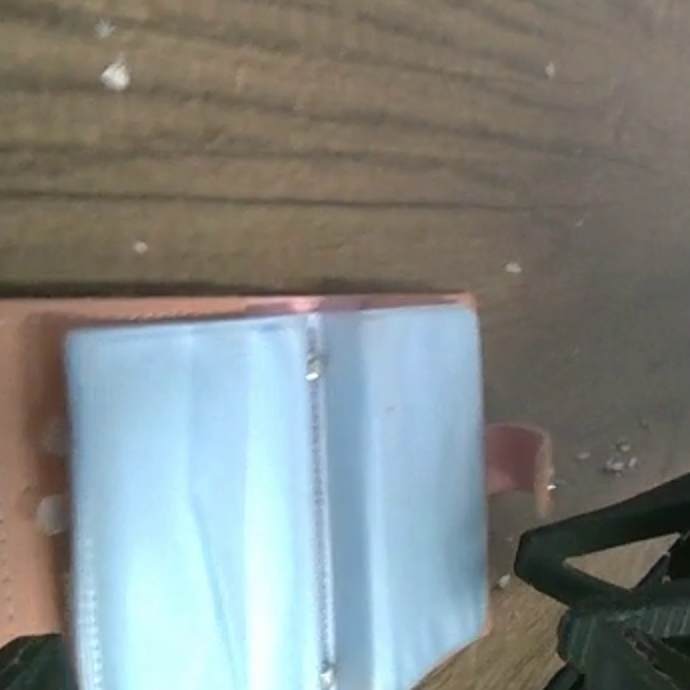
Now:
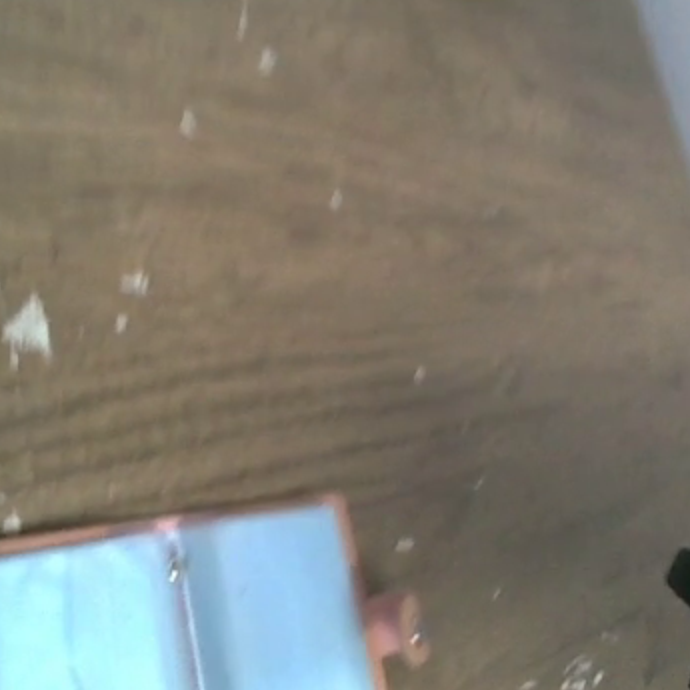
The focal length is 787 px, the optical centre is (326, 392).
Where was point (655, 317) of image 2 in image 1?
out of view
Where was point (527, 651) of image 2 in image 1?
[588, 419]
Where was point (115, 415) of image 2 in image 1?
out of view
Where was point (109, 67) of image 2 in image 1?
out of view
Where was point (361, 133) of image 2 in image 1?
out of view
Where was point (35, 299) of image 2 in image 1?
out of view
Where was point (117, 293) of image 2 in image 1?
out of view
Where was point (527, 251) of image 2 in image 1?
out of view
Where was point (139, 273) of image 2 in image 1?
out of view
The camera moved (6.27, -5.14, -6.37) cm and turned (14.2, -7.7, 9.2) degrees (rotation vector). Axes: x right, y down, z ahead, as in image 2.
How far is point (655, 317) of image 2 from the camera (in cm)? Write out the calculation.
Match in image 1: out of view, so can't triangulate
Estimated depth ~ 54.4 cm
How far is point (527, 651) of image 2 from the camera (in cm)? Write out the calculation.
Match in image 1: (588, 419)
Lens distortion: small
With the camera's turn undone = (588, 419) rotated by (-14.2, 7.7, -9.2) degrees = (741, 571)
Disparity in x = 741 - 527 = 214 px
Pixels from centre = 741 - 326 = 415 px
Depth = (focal length * move right - pixels from centre * move ahead) / disparity = (787 * 6.27 - 415 * (-6.37)) / 214 = (4934.49 - (-2643.55)) / 214 = 7578.04 / 214 = 35.4 cm
